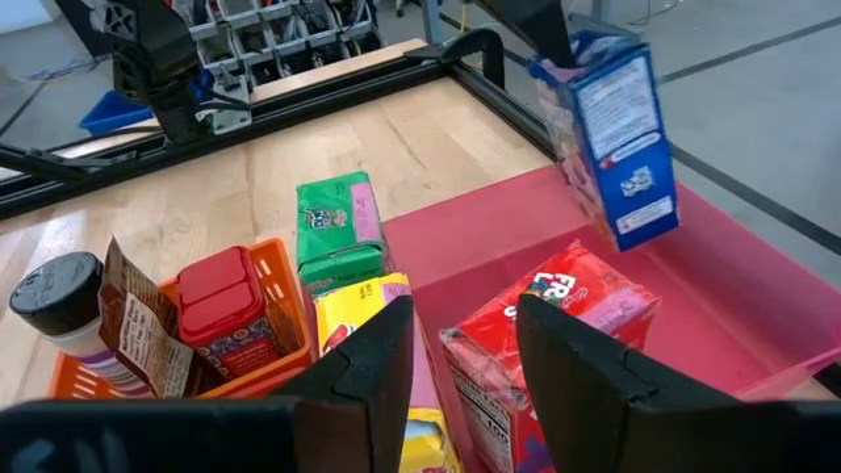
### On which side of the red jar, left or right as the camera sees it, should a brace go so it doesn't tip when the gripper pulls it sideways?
Right

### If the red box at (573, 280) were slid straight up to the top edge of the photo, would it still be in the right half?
Yes

